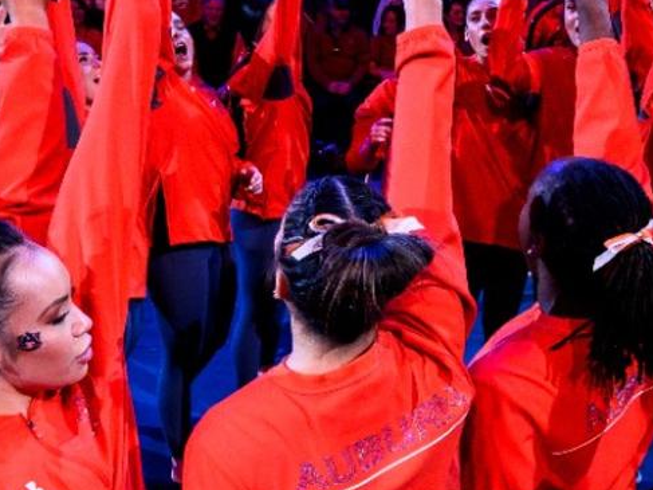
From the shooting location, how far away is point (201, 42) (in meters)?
9.07

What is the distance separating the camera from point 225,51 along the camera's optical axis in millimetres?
8736

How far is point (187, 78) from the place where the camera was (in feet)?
14.6

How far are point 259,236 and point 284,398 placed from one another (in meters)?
3.00

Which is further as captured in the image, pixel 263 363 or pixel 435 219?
pixel 263 363

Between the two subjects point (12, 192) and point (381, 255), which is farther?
point (12, 192)

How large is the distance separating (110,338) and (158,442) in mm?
2818

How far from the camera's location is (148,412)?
16.6ft

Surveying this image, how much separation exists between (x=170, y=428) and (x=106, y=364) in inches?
92.1

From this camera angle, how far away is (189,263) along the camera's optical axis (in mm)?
4278

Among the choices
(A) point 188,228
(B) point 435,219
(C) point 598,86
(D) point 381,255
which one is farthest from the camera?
(A) point 188,228

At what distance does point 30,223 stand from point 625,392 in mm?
1126

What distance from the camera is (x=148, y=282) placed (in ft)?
14.4

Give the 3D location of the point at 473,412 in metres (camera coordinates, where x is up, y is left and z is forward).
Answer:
(-0.29, -0.25, 2.11)

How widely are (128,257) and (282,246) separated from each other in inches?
13.2

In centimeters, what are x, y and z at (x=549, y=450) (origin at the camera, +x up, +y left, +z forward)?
(-35, -38, 208)

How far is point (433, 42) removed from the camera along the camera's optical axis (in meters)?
2.23

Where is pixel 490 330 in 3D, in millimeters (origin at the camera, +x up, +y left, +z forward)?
(-323, -616, 4612)

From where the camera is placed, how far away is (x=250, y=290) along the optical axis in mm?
4751

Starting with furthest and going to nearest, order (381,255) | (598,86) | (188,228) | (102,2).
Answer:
(102,2) → (188,228) → (598,86) → (381,255)

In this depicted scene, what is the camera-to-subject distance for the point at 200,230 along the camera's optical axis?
168 inches

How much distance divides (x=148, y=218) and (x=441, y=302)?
227 centimetres
